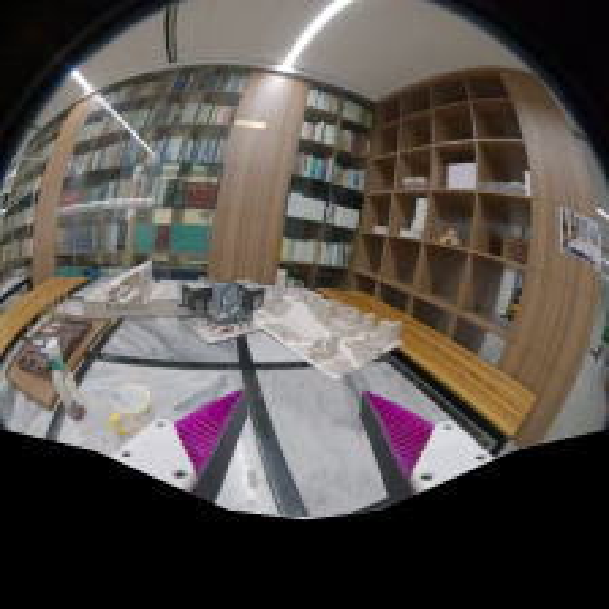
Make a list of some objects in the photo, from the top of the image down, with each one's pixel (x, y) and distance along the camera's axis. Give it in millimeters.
white box: [458, 175]; 1501 mm
wooden bookshelf: [327, 188]; 2843 mm
white architectural model: [134, 292]; 910 mm
white architectural model: [335, 338]; 903 mm
wooden bench: [479, 384]; 939 mm

